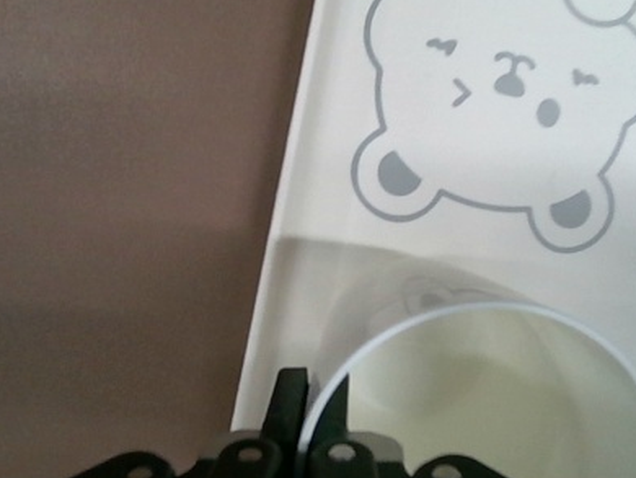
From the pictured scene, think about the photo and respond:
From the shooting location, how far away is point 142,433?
218 millimetres

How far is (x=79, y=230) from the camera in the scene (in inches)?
8.10

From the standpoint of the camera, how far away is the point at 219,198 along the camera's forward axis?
0.207m

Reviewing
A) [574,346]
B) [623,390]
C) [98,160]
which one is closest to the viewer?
[623,390]

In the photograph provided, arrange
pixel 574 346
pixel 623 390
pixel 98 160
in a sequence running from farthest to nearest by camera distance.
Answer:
pixel 98 160, pixel 574 346, pixel 623 390

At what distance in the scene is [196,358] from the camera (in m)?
0.215

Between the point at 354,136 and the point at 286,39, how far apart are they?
0.125ft

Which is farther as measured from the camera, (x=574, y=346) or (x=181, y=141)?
(x=181, y=141)

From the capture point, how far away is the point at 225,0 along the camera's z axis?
198mm

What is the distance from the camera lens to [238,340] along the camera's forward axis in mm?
215

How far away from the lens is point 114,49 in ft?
0.648

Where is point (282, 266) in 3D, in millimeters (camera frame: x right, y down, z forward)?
(-11, 9, 207)

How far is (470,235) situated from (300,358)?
69 mm

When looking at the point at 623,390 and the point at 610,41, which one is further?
the point at 610,41

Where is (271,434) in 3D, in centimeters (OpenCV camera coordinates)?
(-0.9, 4.0, 13.3)

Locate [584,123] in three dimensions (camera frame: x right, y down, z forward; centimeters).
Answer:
(9.1, -3.9, 20.8)

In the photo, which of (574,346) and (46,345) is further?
(46,345)

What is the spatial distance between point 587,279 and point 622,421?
6.8 cm

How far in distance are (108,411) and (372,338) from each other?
0.116 meters

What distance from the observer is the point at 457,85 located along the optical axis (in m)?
0.203

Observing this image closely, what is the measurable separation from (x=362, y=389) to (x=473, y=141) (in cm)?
9.0

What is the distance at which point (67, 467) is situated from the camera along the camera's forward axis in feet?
0.714
